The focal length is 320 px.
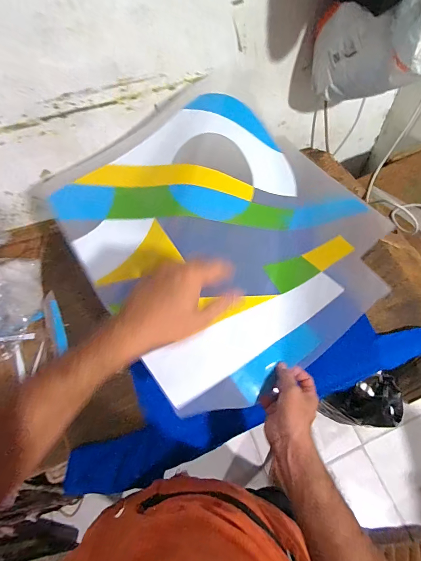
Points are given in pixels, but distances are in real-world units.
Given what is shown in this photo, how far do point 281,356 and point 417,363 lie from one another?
0.92m

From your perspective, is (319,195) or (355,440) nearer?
(319,195)

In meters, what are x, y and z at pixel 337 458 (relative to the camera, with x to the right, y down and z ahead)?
(0.517, 0.716, 1.248)

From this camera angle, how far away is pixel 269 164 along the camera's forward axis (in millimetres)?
613

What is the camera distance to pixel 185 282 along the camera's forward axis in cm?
32.8

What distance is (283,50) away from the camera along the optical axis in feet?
2.35

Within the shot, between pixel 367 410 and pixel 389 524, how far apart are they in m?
0.56

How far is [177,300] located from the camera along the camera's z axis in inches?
12.82

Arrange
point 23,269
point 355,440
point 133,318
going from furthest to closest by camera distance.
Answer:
point 355,440, point 23,269, point 133,318

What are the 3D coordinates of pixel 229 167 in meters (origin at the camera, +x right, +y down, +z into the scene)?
(0.041, -0.218, 0.615)

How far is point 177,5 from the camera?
597 mm

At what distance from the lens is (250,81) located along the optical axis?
74.4 centimetres

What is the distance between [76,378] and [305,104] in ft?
2.89

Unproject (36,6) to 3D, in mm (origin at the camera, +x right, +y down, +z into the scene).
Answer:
(-273, -439, 537)

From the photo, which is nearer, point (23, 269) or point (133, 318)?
point (133, 318)

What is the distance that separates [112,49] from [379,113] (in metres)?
0.83

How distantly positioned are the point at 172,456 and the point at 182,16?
0.83 meters

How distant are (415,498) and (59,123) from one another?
172.4 cm

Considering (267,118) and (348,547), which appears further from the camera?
(267,118)

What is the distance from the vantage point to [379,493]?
1.19 m

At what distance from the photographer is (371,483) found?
1.21 meters

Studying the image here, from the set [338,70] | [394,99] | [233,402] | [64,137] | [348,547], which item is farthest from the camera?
[394,99]

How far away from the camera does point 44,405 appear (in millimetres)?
295
